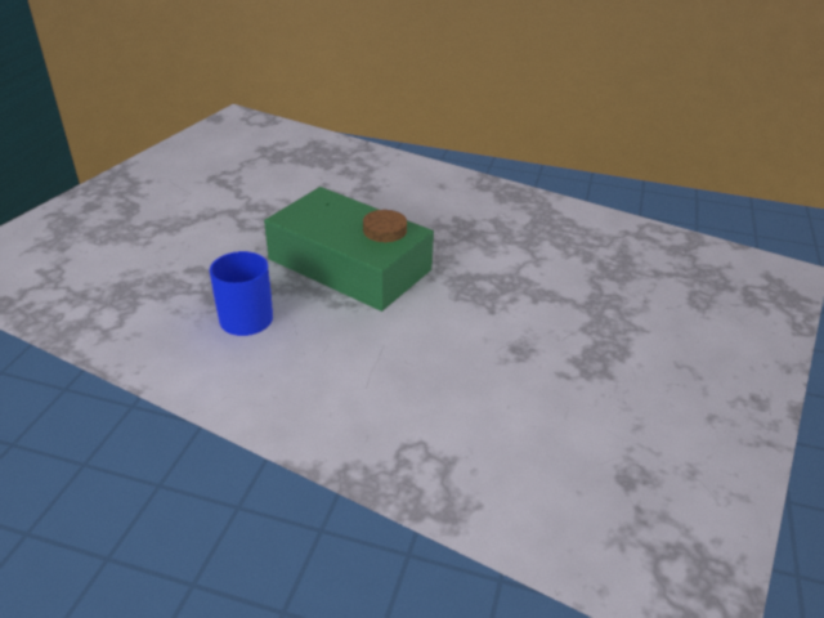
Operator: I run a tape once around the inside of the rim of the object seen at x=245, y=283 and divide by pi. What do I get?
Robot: around 40 millimetres
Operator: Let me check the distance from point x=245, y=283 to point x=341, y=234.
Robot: around 106 millimetres
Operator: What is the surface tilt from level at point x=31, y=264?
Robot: around 0 deg
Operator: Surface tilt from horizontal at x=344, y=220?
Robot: around 0 deg
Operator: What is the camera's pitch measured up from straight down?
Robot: around 52 deg
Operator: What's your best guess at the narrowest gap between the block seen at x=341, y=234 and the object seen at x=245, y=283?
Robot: around 50 millimetres
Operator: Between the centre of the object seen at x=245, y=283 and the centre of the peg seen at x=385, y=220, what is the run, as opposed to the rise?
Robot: around 131 millimetres
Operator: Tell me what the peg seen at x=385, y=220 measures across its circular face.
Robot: around 37 millimetres
